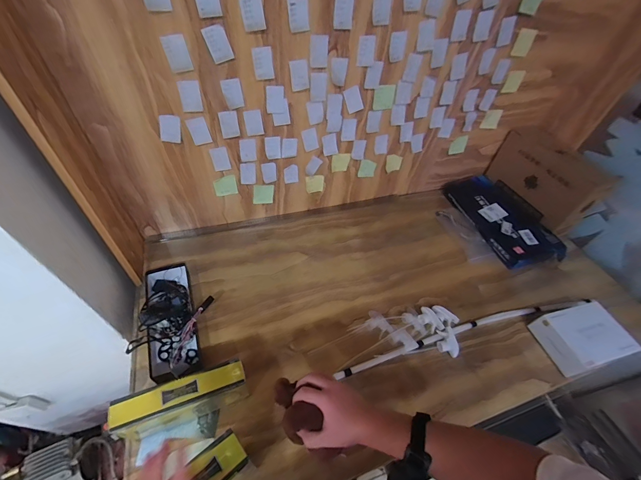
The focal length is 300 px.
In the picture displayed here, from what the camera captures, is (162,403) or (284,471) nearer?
(162,403)

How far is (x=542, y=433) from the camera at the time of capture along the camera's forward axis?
1283mm

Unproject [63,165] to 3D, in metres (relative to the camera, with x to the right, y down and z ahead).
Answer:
(-0.545, -0.158, 0.631)

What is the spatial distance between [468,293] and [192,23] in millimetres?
1151

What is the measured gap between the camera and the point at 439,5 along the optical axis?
0.843m

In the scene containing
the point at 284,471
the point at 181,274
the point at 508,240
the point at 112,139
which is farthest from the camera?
the point at 508,240

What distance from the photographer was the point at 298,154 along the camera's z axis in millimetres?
1039

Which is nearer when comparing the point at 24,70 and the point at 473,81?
the point at 24,70

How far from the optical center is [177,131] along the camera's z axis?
33.17 inches

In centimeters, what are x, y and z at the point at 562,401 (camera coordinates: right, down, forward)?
(126.2, 84.2, 154.9)

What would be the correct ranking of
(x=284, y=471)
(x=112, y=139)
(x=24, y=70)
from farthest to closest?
(x=112, y=139)
(x=284, y=471)
(x=24, y=70)

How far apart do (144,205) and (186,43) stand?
533 mm

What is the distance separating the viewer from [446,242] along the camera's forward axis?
118.3 centimetres

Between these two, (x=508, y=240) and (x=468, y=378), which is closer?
(x=468, y=378)

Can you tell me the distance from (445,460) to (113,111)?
101.7 centimetres

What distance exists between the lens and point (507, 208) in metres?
1.291

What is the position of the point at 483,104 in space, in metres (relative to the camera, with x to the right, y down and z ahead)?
(0.608, -0.508, 1.112)

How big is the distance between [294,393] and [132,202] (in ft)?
2.679

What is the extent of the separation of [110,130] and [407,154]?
1.000 m

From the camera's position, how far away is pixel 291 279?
1.134 meters

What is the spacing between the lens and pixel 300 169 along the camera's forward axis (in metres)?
1.094

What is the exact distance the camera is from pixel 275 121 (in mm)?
925

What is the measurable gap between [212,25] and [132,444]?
39.42 inches
